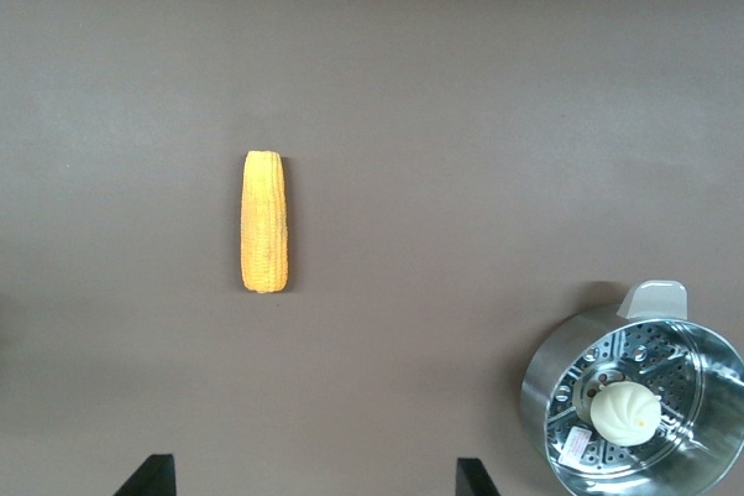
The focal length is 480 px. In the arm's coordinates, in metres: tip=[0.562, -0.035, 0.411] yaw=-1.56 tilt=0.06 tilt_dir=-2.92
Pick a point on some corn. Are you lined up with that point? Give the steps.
Corn: pixel (265, 230)
Spot straight below the gripper: (334, 285)
Gap right in the picture ≈ -0.072 m
Gap up in the picture ≈ 0.067 m
Picture right, in the arm's axes = (cos(yaw), sin(yaw)) = (cos(-1.56), sin(-1.56)) = (0.011, -1.000)
Picture up, in the arm's axes = (-sin(yaw), cos(yaw)) = (1.000, 0.011)
Move = gap right * picture right + gap up * picture up = -0.072 * (0.011, -1.000) + 0.067 * (1.000, 0.011) = (0.066, 0.073) m
New position = tip + move = (0.562, -0.035) + (0.066, 0.073) = (0.628, 0.038) m
Length of the move = sqrt(0.066^2 + 0.073^2) = 0.098 m
Lined up (within 0.02 m)? 0.098 >= 0.02, so no
